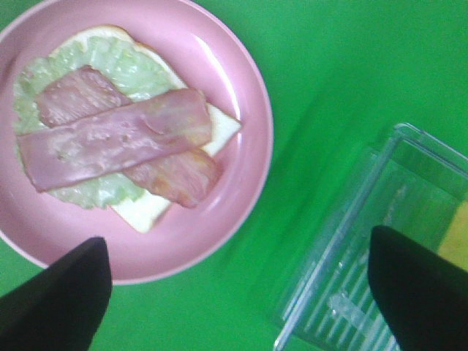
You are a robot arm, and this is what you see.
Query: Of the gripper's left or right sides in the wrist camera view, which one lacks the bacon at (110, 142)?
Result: right
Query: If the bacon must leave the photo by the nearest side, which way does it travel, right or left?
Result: left
